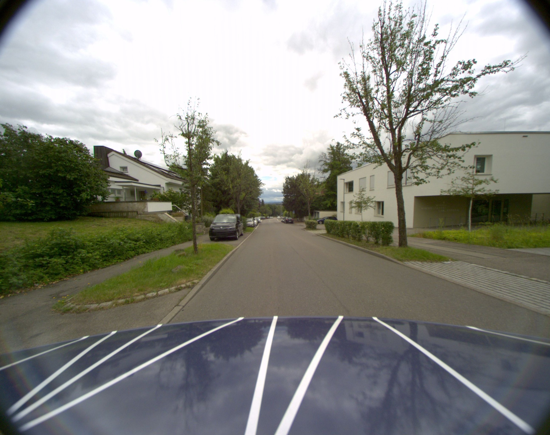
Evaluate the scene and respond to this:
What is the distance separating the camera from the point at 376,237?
8.75 meters

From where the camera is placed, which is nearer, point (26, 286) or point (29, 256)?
point (26, 286)

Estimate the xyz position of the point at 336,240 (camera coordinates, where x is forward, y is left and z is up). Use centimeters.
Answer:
(1291, -400, -139)

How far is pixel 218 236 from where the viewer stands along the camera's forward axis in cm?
1263

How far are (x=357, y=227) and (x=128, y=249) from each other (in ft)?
34.8

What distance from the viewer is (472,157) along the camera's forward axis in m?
14.7

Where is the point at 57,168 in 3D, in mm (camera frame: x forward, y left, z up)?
(10295, 11658, 2743)

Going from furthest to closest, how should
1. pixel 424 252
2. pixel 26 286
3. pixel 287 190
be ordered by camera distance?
pixel 287 190
pixel 424 252
pixel 26 286

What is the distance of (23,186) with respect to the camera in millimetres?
9971

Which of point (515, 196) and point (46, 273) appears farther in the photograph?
point (515, 196)

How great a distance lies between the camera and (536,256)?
6.96m

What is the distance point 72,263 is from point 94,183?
8.94 meters

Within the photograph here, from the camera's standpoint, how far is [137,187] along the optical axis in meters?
19.1

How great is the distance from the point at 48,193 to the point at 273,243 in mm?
12661

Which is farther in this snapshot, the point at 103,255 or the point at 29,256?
the point at 103,255

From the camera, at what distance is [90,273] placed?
6.16 meters

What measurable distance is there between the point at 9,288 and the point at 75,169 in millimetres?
9793

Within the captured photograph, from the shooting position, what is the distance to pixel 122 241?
25.4 ft

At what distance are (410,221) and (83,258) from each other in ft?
75.4

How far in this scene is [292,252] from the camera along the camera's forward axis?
9.09 meters

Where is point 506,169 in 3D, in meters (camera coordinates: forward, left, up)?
(14.88, -17.74, 3.84)

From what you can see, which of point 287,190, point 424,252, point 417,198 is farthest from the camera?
point 287,190

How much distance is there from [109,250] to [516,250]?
15.7 metres
